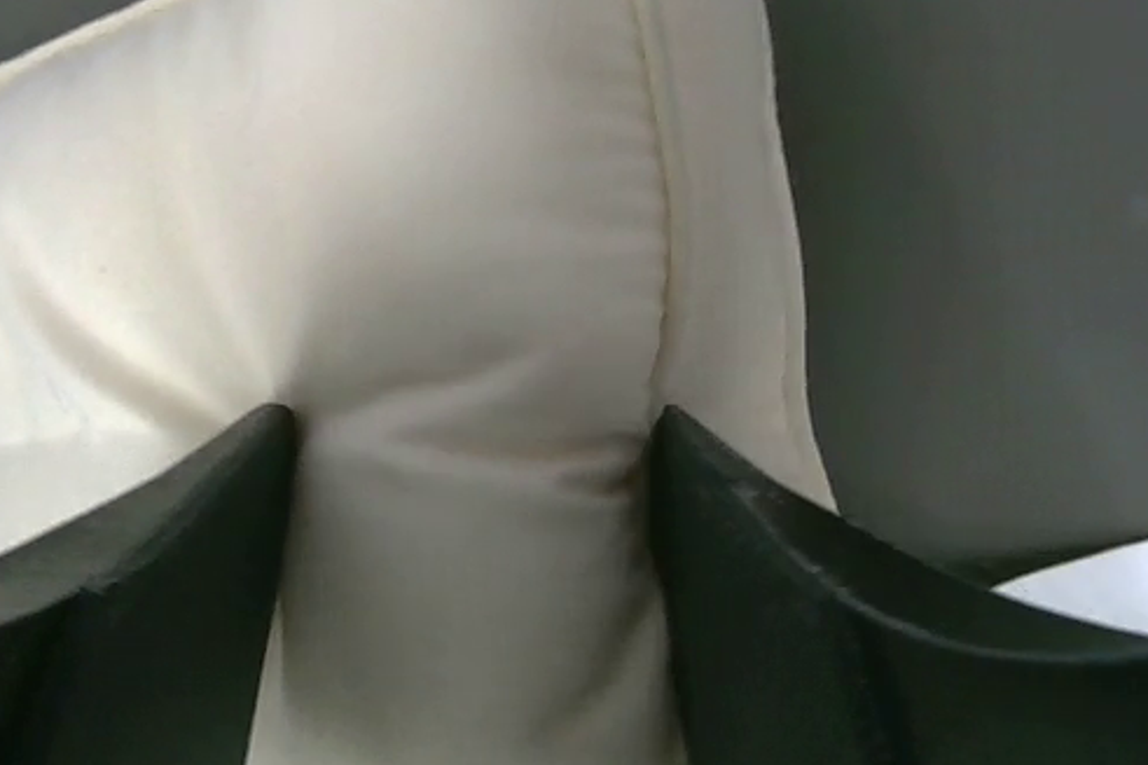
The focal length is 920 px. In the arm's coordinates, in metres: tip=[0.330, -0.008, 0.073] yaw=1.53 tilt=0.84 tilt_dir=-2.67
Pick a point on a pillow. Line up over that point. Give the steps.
Pillow: at (426, 176)
Spot straight below the gripper: (468, 424)
Offset right in the picture ≈ 0.002 m
Offset up in the picture ≈ 0.040 m
Picture right, in the arm's axes = (cos(yaw), sin(yaw)) = (cos(1.53), sin(1.53)) = (0.041, 0.999)
Picture up, in the arm's axes = (-sin(yaw), cos(yaw)) = (-0.999, 0.041)
Move = offset right * picture right + offset up * picture up = 0.002 * (0.041, 0.999) + 0.040 * (-0.999, 0.041) = (-0.040, 0.004) m
Goal = tip + move = (0.330, -0.008) + (-0.040, 0.004) = (0.290, -0.004) m
Length of the move = sqrt((-0.040)^2 + 0.004^2) = 0.040 m
Lined up to begin with (within 0.02 m)? 0.040 >= 0.02, so no
